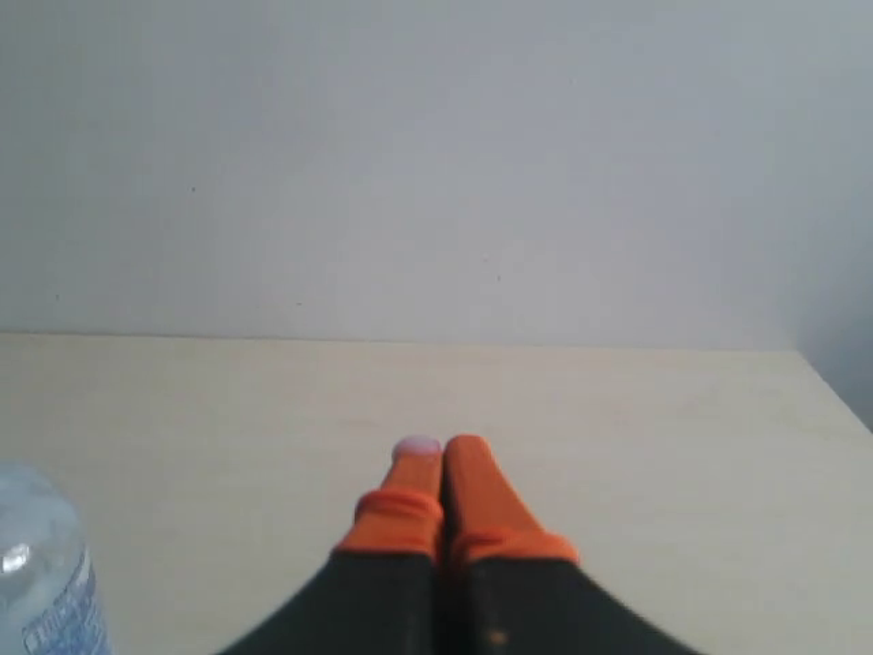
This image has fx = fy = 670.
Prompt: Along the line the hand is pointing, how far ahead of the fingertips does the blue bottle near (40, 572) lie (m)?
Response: Close to 0.117 meters.

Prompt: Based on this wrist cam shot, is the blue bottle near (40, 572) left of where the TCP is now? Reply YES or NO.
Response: YES.

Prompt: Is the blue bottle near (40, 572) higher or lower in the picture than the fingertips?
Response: In the picture, the blue bottle near (40, 572) appears lower than the fingertips.

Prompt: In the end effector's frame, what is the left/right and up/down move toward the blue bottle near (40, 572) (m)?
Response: The gripper should go 0.158 meters left and 0.123 meters down.

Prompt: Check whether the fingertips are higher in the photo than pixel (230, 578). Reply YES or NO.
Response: YES.

